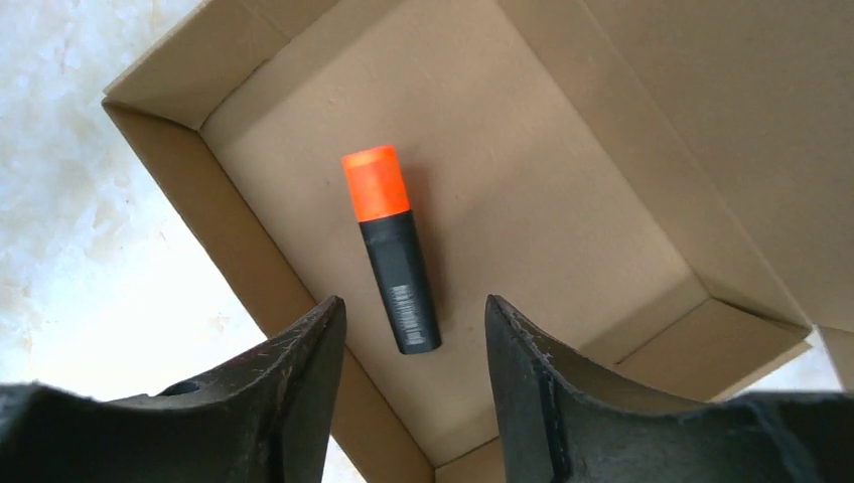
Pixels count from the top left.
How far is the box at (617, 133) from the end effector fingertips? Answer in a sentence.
The straight-line distance between the gripper tips and the box at (617, 133) is 131 mm.
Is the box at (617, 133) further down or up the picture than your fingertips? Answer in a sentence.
The box at (617, 133) is further up in the picture.
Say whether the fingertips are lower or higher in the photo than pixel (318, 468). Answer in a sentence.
In the photo, the fingertips appear higher than pixel (318, 468).
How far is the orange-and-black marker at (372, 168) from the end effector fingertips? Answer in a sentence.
The straight-line distance between the gripper tips and the orange-and-black marker at (372, 168) is 89 mm.
